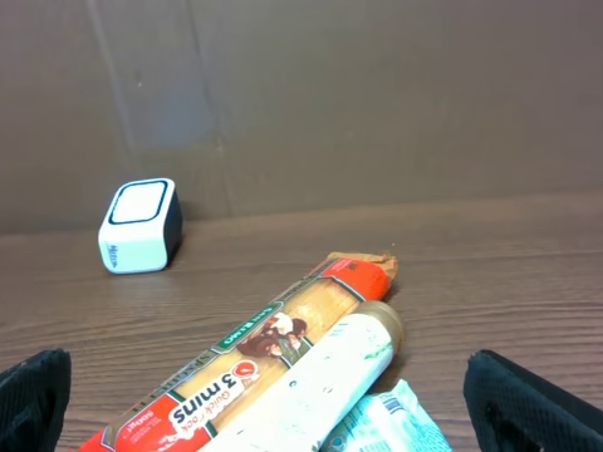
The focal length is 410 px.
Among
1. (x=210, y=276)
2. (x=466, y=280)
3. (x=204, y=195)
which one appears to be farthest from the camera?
(x=204, y=195)

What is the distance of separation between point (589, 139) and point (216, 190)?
524 millimetres

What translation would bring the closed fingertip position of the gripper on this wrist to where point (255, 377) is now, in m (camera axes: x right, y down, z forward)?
(-0.025, 0.075, 0.199)

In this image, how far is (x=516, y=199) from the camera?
591 millimetres

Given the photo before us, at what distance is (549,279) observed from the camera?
16.47 inches

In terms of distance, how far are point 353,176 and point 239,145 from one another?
179 millimetres

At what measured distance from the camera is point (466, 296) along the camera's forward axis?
0.407 meters

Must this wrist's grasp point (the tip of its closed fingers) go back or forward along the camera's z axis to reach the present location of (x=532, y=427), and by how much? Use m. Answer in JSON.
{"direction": "back", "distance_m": 0.019}

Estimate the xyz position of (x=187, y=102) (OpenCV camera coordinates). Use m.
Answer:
(-0.170, -0.184, 0.594)

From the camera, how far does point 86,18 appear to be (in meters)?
0.553

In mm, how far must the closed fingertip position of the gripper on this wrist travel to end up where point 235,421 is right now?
188

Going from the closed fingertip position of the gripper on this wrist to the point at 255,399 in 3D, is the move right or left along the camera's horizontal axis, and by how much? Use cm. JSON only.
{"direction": "left", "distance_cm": 2.3}

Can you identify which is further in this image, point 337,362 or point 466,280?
point 466,280

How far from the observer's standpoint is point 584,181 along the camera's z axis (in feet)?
1.936

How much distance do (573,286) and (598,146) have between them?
0.268 metres

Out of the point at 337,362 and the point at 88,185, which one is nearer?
the point at 337,362

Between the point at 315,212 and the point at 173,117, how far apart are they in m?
0.261

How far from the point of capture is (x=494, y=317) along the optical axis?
37.7cm

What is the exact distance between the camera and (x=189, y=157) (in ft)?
2.066

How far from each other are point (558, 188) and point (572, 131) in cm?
8.0

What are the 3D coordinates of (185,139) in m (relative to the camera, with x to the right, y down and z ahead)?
(-0.181, -0.133, 0.618)

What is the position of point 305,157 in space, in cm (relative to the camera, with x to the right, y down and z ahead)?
(0.5, -10.2, 61.4)

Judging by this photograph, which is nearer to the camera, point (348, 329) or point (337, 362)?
point (337, 362)

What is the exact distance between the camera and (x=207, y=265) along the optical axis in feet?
1.704

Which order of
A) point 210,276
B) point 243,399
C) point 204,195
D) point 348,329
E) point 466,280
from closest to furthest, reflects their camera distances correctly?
1. point 243,399
2. point 348,329
3. point 466,280
4. point 210,276
5. point 204,195

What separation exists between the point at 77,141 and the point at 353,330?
56.3 cm

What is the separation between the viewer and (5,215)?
0.707 meters
